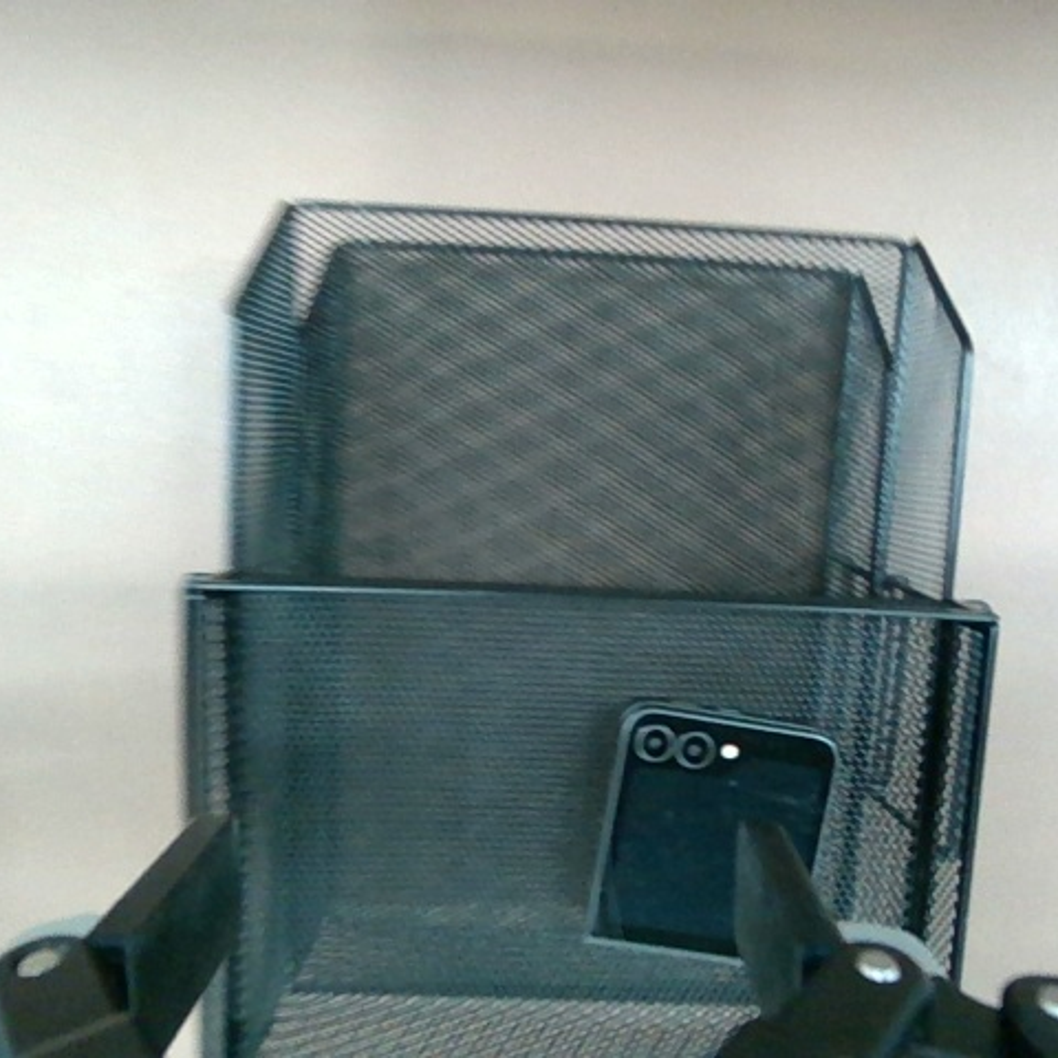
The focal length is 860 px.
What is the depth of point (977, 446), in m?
0.405
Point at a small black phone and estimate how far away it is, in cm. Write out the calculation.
Position in the image: (708, 834)
Edge pixels: (693, 952), (732, 717)
Size in the image = sqrt((732 - 693)^2 + (952 - 717)^2) = 238 px
Physical size: about 8.0 cm
Distance = focal length * physical size / size in the image = 860 * 8.0 / 238 = 28.9 cm
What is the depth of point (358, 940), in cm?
37.6
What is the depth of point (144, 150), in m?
0.386
